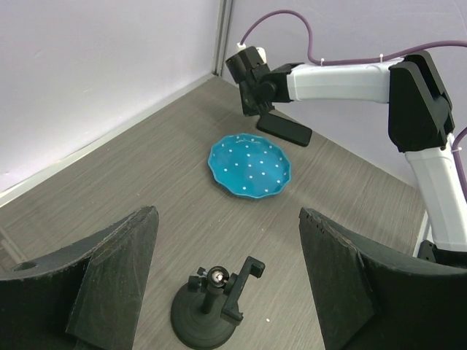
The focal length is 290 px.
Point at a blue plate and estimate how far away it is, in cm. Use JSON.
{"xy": [246, 163], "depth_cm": 69.1}
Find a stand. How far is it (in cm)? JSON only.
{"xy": [206, 316], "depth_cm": 45.6}
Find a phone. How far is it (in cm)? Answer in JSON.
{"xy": [281, 127], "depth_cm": 79.4}
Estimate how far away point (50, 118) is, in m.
0.568
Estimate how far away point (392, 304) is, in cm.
6.5
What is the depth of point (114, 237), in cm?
9.8
